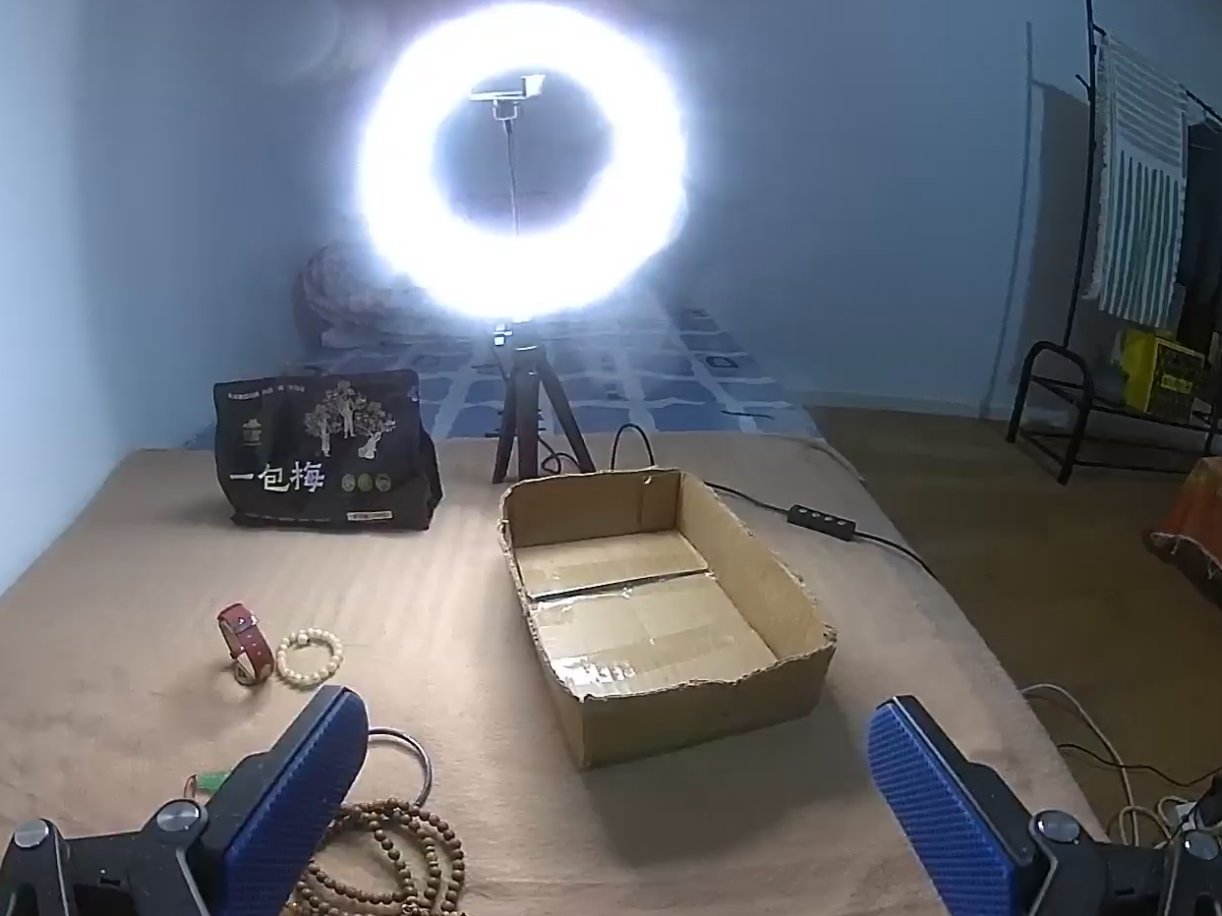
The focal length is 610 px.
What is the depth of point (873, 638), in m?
0.437
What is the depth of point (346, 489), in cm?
54.8
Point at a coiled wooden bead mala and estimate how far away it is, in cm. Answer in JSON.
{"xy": [408, 915], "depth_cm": 23.6}
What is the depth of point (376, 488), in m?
0.548
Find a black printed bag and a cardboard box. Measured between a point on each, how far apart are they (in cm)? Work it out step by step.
Black printed bag: pixel (310, 449), depth ~ 54.2 cm
Cardboard box: pixel (669, 631), depth ~ 44.0 cm
Gap in the image plane ~ 37.2 cm
Depth gap = 54.2 - 44.0 = 10.2 cm
Total distance = sqrt(gap in the image plane**2 + depth gap**2) = sqrt(37.2**2 + 10.2**2) = 38.6 cm
